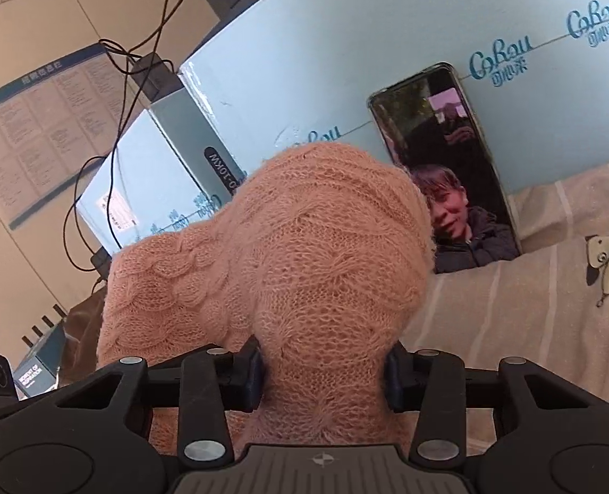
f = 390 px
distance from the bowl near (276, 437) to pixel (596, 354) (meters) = Not in this picture
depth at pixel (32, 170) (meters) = 1.856
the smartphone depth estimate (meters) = 0.283
